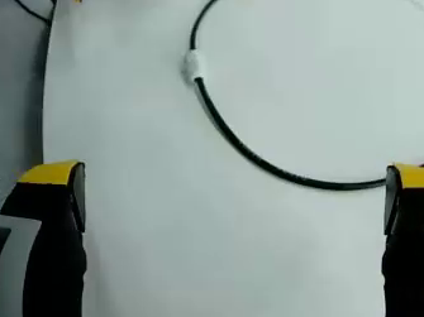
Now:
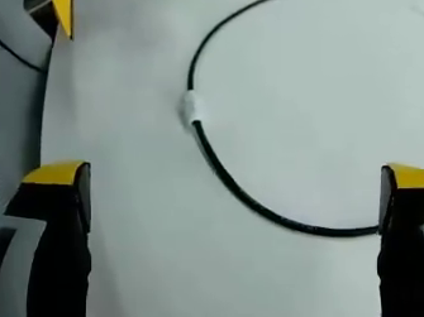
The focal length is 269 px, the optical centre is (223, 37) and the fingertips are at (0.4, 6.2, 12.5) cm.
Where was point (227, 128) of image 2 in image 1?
[227, 86]
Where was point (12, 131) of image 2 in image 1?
[14, 90]
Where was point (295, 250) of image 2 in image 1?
[290, 201]
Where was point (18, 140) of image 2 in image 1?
[21, 96]
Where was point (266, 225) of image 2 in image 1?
[263, 175]
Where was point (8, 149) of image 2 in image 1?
[11, 107]
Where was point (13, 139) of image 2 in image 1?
[15, 97]
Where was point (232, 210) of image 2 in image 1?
[231, 160]
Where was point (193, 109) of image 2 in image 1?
[195, 68]
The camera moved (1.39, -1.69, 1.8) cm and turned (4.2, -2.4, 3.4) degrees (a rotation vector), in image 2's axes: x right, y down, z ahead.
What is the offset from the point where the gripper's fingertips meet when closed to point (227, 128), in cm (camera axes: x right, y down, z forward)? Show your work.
Match in image 1: (227, 86)
Lens distortion: too large to triangulate
Depth by eye ≈ 23.2 cm
Right of the camera ≈ 0.4 cm
Down from the camera ≈ 8.1 cm
Offset = (right, down, depth) − fingertips = (0.4, 8.1, 23.2) − (0.4, 6.2, 12.5) = (0.0, 1.9, 10.7) cm
Between the fingers? no
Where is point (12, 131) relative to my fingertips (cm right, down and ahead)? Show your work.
Match in image 1: (14, 90)
Lens distortion: too large to triangulate
Depth by eye ≈ 20.4 cm
Right of the camera ≈ -22.2 cm
Down from the camera ≈ 9.9 cm
Offset = (right, down, depth) − fingertips = (-22.2, 9.9, 20.4) − (0.4, 6.2, 12.5) = (-22.6, 3.7, 7.9) cm
Between the fingers? no
